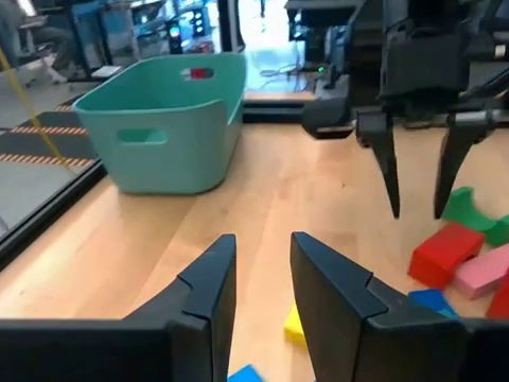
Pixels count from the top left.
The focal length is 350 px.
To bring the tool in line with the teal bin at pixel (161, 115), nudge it left.
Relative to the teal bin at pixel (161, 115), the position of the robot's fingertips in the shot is lower.
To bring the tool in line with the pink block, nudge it right.
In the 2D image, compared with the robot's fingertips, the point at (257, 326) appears lower.
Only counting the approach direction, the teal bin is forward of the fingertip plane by 27.3 cm.
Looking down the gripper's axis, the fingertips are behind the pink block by 14.2 cm.
